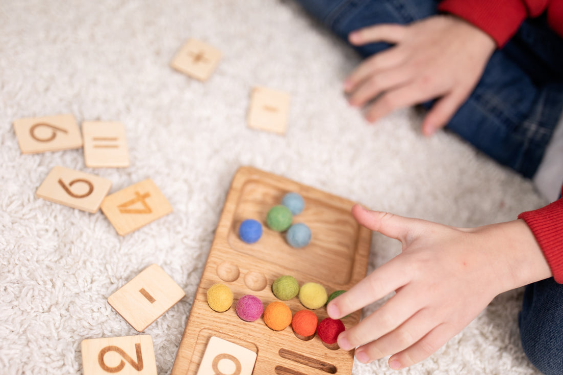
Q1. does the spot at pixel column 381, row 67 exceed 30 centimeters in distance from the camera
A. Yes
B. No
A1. A.

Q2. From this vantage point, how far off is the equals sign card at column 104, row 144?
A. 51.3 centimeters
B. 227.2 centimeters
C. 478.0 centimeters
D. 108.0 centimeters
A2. A.

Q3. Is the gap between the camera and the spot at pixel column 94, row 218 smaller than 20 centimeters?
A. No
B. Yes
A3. A.

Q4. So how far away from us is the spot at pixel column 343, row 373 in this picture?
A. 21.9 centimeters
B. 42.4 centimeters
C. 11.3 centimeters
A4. B.

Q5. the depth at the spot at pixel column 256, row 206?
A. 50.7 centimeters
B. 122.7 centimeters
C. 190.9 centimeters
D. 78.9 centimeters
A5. A.

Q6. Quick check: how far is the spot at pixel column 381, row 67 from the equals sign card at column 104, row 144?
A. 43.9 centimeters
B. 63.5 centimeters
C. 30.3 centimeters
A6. C.

